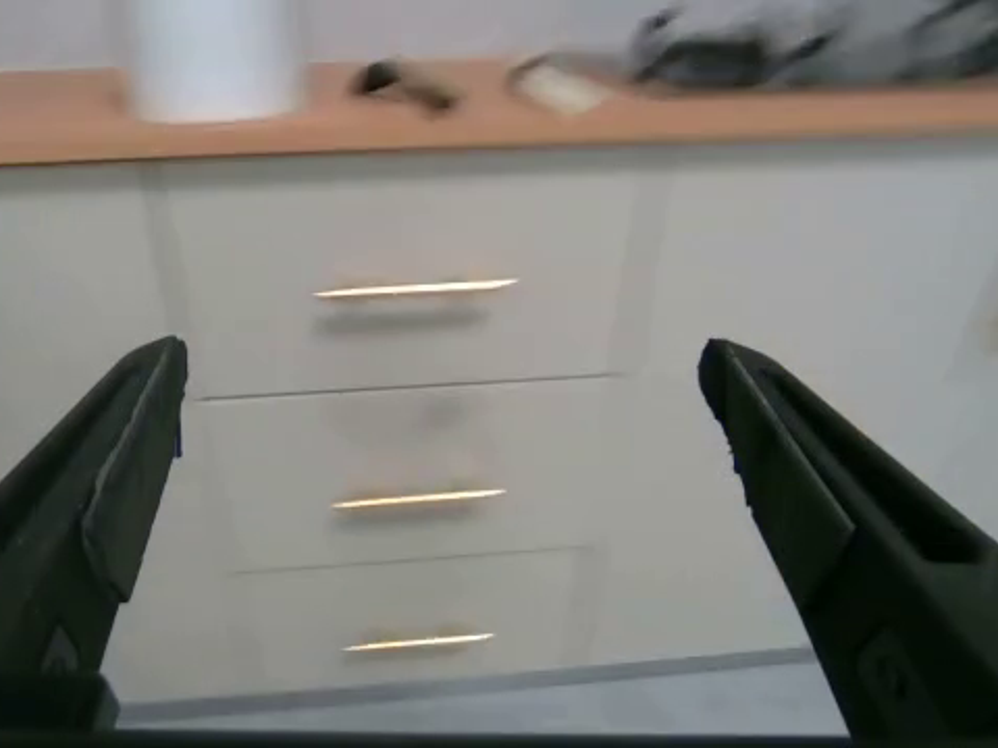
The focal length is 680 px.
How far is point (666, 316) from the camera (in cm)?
67.1
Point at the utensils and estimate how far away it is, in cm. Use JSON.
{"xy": [406, 84], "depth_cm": 63.8}
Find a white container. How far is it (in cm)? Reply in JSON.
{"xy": [211, 52], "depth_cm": 50.9}
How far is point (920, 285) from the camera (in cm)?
68.0
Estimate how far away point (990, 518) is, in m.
0.890
